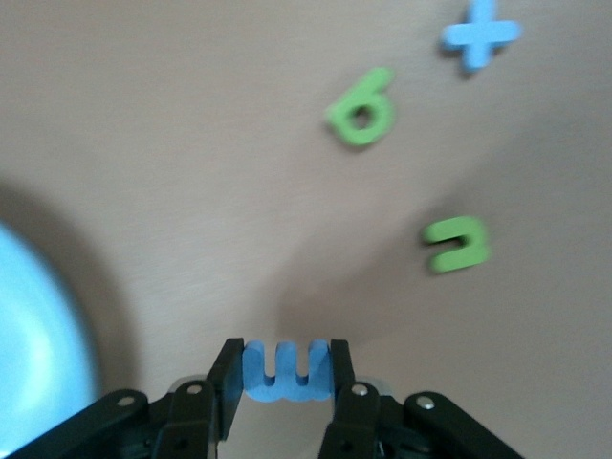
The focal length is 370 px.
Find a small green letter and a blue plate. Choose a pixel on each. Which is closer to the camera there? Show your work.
Small green letter: pixel (364, 98), depth ≈ 16.3 cm
Blue plate: pixel (48, 362), depth ≈ 18.7 cm
Compare the depths: 16.3 < 18.7
Answer: small green letter
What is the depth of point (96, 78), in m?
0.178
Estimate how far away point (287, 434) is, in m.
0.191
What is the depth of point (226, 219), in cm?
18.1
